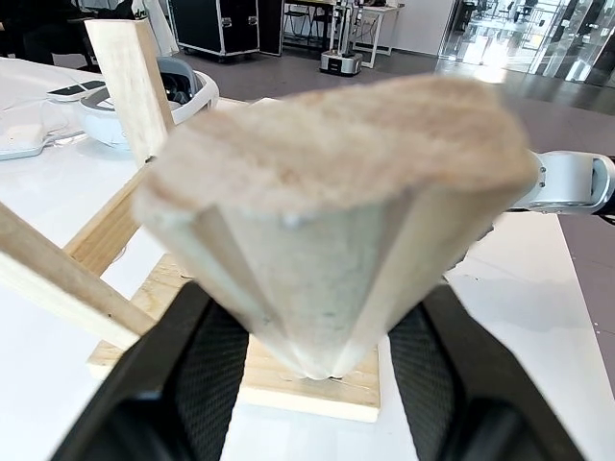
How much more remote from the camera is the spot at pixel (204,84) than the spot at pixel (526,321)?
Around 31.5 centimetres, I think.

How far off is the spot at pixel (79,128) from whoever took this picture?
The camera is 59.6 centimetres from the spot at pixel (79,128).

Between the spot at pixel (526,321) and the spot at pixel (548,193), what's the distance?
Estimated: 14.0 centimetres.

Need the farther of the spot at pixel (51,378) and the spot at pixel (178,84) from the camera.
The spot at pixel (178,84).

Checking: how far is the spot at pixel (548,193) from my camera right now?
The camera is 27.8 centimetres from the spot at pixel (548,193).

The spot at pixel (204,84) from the spot at pixel (79,128), distance?
~26.9 centimetres

